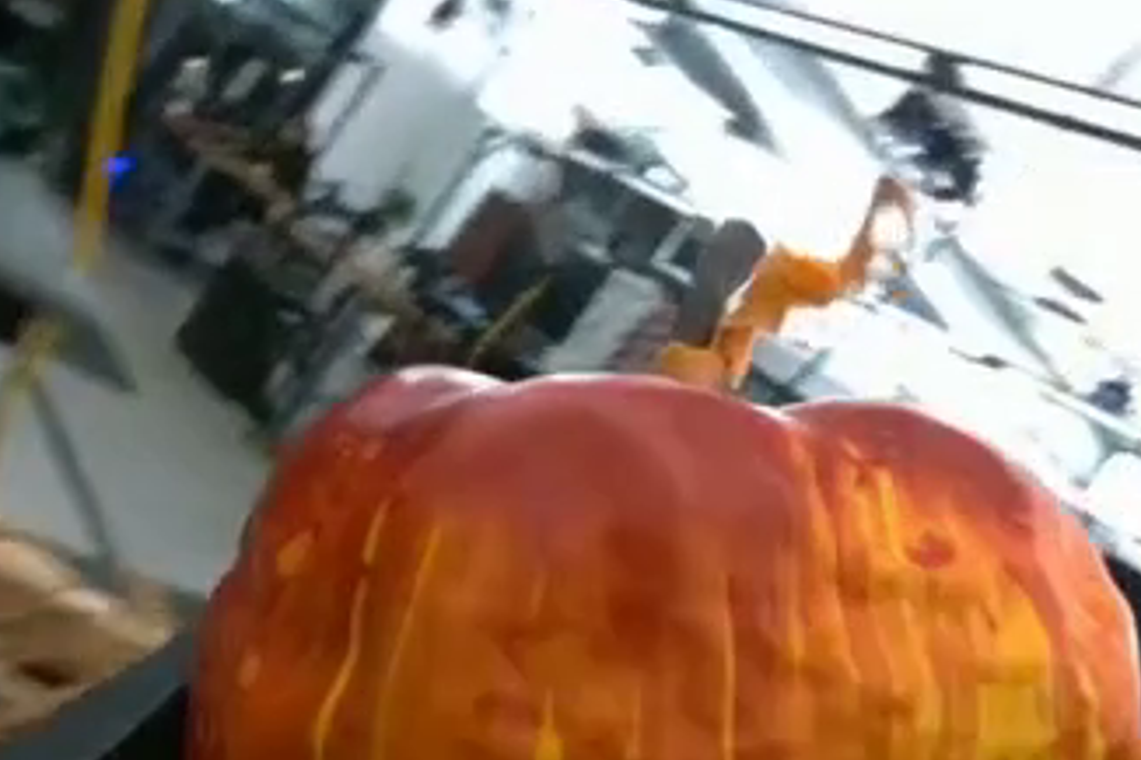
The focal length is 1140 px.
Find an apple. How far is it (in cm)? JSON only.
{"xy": [670, 733], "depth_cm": 6.8}
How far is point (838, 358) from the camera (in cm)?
450.7
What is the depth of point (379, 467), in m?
0.078
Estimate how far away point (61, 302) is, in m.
0.829
